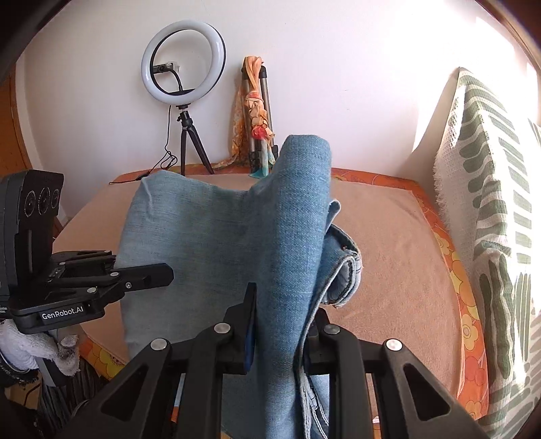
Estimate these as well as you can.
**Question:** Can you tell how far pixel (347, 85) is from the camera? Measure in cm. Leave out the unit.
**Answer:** 42

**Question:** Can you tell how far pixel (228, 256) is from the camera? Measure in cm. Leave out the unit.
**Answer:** 16

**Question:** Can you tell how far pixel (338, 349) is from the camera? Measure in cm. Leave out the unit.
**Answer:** 7

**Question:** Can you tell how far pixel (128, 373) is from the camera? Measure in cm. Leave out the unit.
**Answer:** 5

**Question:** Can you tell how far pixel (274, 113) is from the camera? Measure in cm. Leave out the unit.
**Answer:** 52

